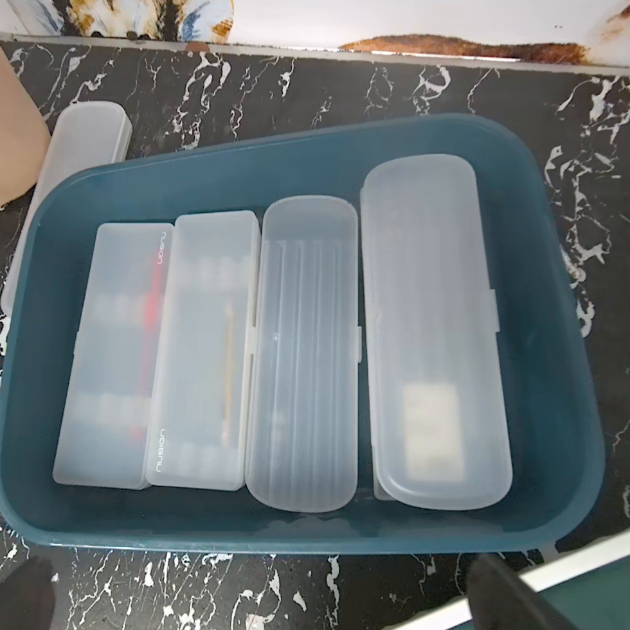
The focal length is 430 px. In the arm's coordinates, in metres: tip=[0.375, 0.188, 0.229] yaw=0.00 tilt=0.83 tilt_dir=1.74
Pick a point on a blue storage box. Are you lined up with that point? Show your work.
Blue storage box: pixel (264, 534)
Going straight down, the gripper lands at: (318, 530)
Error right in the image ≈ -0.029 m
Error up in the image ≈ -0.001 m
Image right, in the arm's axes = (cos(yaw), sin(yaw)) = (cos(0.00), sin(0.00)) = (1.000, 0.000)
Image up, in the arm's axes = (-sin(yaw), cos(yaw)) = (0.000, 1.000)
Move = error right × image right + error up × image up = -0.029 × (1.000, 0.000) + (-0.001) × (0.000, 1.000) = (-0.029, -0.001) m
Target = tip + move = (0.375, 0.188) + (-0.029, -0.001) = (0.346, 0.187) m
Length of the move = √((-0.029)² + (-0.001)²) = 0.029 m
Lined up (within 0.02 m)? 0.029 ≥ 0.02, so no
